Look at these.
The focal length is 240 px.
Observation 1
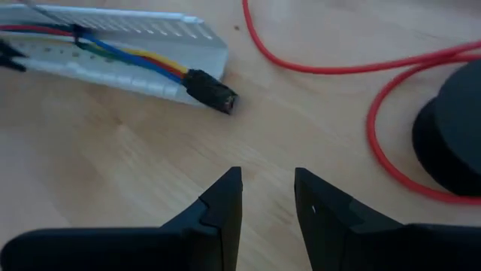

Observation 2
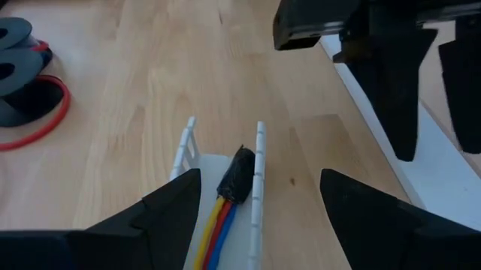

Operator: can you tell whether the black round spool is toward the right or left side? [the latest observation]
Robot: left
